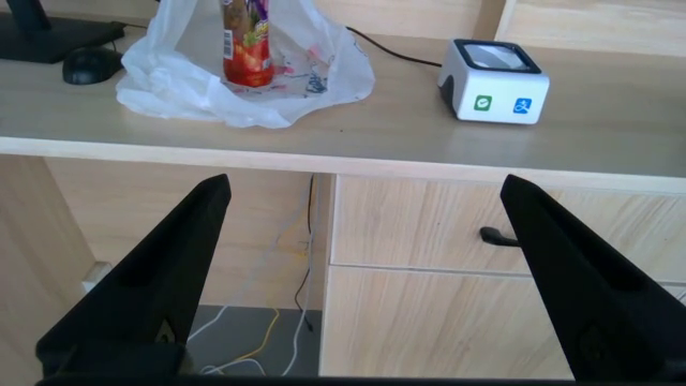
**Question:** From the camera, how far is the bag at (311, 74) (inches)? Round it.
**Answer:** 18 in.

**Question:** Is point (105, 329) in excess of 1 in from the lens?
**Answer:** Yes.

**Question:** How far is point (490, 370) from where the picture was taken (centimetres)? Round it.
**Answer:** 57 cm.

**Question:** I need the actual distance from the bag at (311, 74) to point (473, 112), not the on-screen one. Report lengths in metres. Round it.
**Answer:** 0.22 m.

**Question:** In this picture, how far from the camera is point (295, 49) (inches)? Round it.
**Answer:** 20 in.

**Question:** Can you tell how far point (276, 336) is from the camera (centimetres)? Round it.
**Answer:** 115 cm.

